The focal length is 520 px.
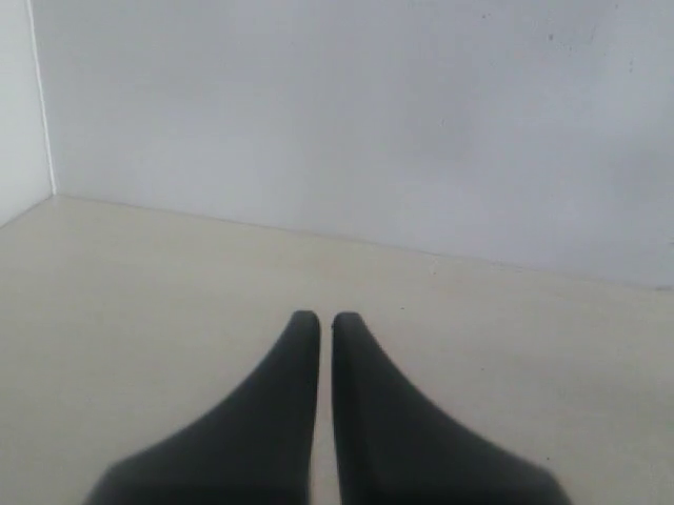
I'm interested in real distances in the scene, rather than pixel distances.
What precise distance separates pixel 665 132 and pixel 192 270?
54.1 cm

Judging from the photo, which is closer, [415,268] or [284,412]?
[284,412]

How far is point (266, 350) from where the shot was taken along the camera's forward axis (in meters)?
0.478

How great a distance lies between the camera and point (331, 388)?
106mm

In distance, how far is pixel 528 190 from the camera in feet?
2.030

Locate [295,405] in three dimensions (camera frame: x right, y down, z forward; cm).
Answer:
(-0.6, 2.5, 7.5)

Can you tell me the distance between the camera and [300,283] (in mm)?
586

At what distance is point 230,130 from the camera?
655 millimetres

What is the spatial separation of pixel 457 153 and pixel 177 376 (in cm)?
39.2

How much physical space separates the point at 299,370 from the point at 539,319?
53.6cm

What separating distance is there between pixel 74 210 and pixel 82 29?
231 millimetres

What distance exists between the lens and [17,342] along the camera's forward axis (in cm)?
46.2

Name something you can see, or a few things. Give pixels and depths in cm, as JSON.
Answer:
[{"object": "white wall", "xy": [369, 117], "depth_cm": 61.6}]

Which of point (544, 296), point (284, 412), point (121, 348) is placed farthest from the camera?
point (544, 296)

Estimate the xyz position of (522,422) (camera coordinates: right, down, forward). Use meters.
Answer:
(0.153, 0.158, 0.427)

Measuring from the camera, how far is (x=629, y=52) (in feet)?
1.777

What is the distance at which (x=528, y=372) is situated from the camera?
19.05 inches

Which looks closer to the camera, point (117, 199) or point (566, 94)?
point (566, 94)
